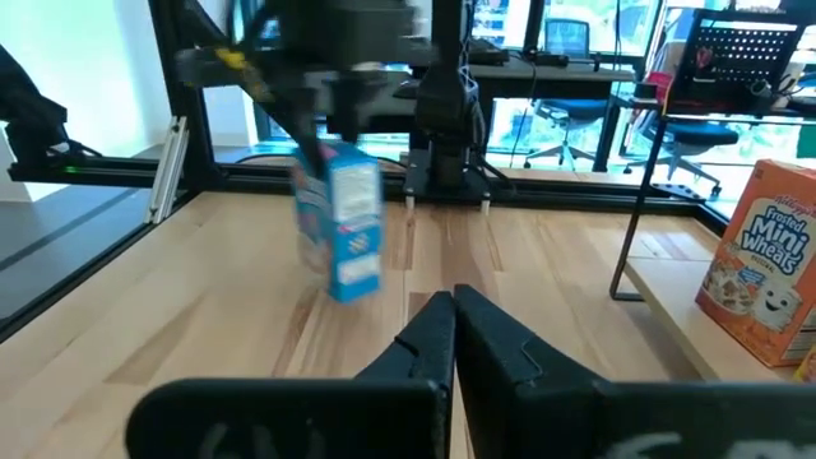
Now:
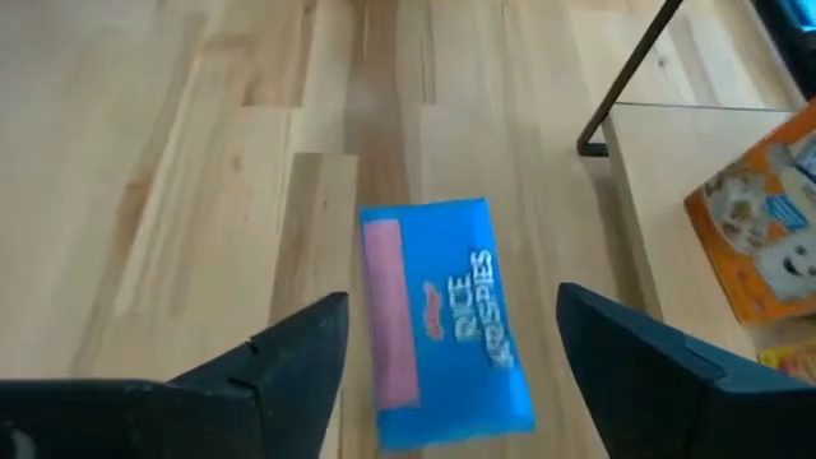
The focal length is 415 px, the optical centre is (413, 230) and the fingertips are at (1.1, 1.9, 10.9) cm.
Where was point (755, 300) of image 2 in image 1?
[765, 342]
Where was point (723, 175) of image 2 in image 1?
[710, 272]
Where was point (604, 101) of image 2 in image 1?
[620, 258]
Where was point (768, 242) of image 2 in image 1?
[752, 298]
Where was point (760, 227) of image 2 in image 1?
[743, 292]
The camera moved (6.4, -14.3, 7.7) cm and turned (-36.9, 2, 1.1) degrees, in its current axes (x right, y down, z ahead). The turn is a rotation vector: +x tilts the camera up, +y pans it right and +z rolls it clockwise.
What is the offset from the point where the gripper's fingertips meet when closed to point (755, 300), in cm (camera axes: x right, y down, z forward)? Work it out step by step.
Same point in image 1: (765, 342)
Lens distortion: small
With the camera's turn undone = (765, 342) rotated by (36.9, -2, -1.1) degrees = (755, 58)
Parallax in y = 58 − 300 = -242 px
Pixels from centre = 58 − 230 = -172 px
Depth = (focal length × move down − pixels from centre × move ahead) ÷ parallax = (415 × (-14.3) − (-172) × 7.7) ÷ (-242) = (-5934.5 − (-1324.4)) ÷ (-242) = -4610.1 ÷ (-242) = 19.1 cm
Right of the camera ≈ 16.0 cm
Down from the camera ≈ 3.2 cm
Offset = (right, down, depth) − fingertips = (16.0, 3.2, 19.1) − (1.1, 1.9, 10.9) = (14.9, 1.3, 8.2) cm
Between the fingers? no
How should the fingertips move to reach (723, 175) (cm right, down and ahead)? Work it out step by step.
Same point in image 1: (710, 272)
Lens distortion: small
With the camera's turn undone = (710, 272) rotated by (36.9, -2, -1.1) degrees = (733, -25)
Parallax in y = -25 − 175 = -200 px
Pixels from centre = -25 − 230 = -255 px
Depth = (focal length × move down − pixels from centre × move ahead) ÷ parallax = (415 × (-14.3) − (-255) × 7.7) ÷ (-200) = (-5934.5 − (-1963.5)) ÷ (-200) = -3971 ÷ (-200) = 19.9 cm
Right of the camera ≈ 15.1 cm
Down from the camera ≈ -2.7 cm
Offset = (right, down, depth) − fingertips = (15.1, -2.7, 19.9) − (1.1, 1.9, 10.9) = (14.0, -4.6, 9.0) cm
Between the fingers? no
